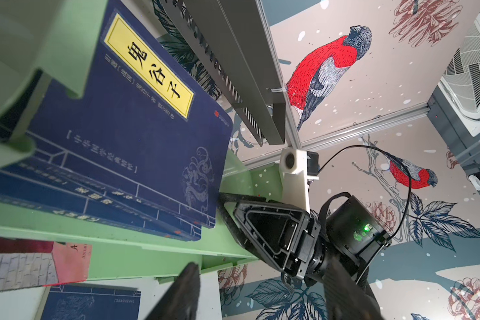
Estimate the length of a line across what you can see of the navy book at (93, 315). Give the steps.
Real span ≈ 17.2 cm
Edges: (41, 315), (137, 315)
Span in pixels = 137 − 41 = 96 px
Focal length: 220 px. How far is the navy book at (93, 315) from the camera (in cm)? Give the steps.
Depth = focal length × real span ÷ span in pixels = 220 × 17.2 ÷ 96 = 39.4 cm
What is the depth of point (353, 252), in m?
0.291
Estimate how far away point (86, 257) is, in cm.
27.2
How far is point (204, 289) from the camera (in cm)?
72.1
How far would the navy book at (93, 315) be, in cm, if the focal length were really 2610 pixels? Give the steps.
Depth = focal length × real span ÷ span in pixels = 2610 × 17.2 ÷ 96 = 467.6 cm
